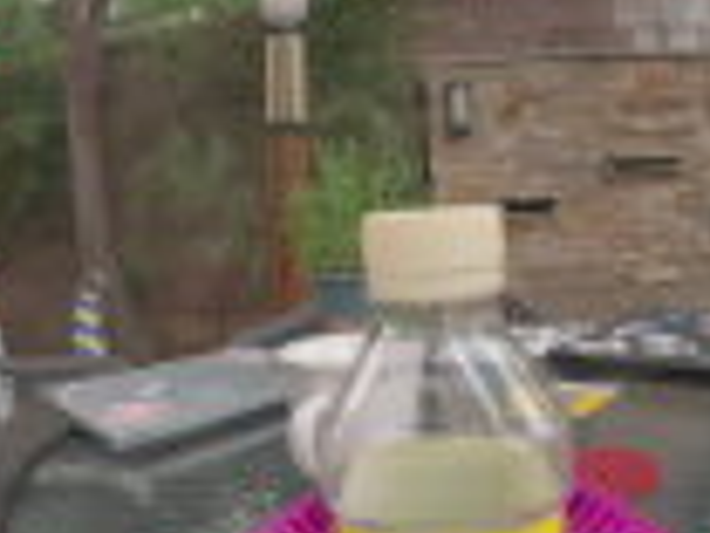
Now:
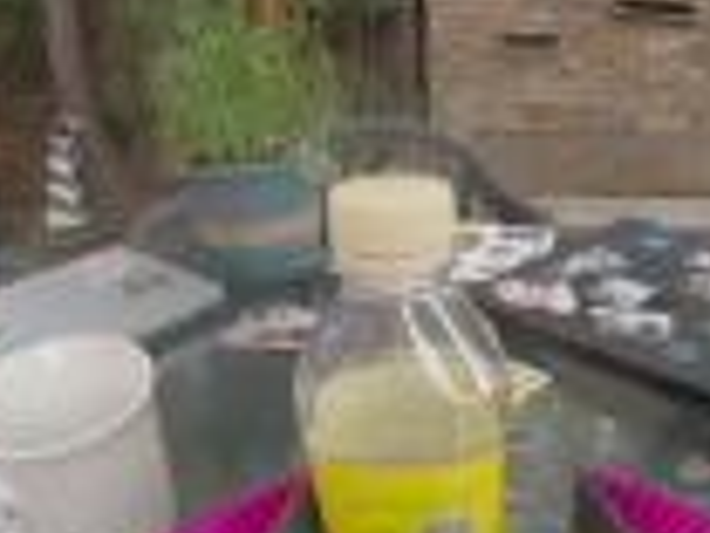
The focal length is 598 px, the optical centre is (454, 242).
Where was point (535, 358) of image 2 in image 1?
[602, 377]
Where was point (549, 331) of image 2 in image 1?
[610, 361]
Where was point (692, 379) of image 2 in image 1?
out of view
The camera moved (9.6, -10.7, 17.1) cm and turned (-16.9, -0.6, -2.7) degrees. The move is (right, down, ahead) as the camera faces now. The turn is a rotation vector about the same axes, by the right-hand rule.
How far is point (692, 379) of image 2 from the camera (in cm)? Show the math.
Same point in image 1: out of view, so can't triangulate
Depth ≈ 33.3 cm
